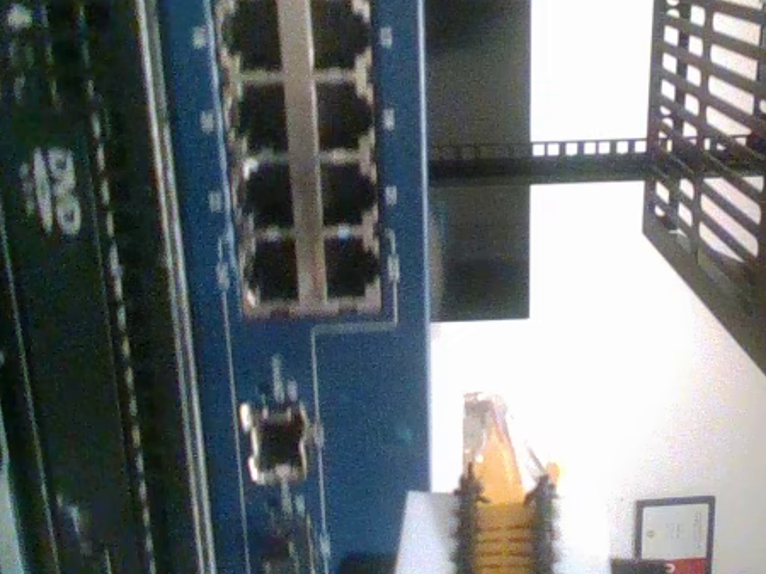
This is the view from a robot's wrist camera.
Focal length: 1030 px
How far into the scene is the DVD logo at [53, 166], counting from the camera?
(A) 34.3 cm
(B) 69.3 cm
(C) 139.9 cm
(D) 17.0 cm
D

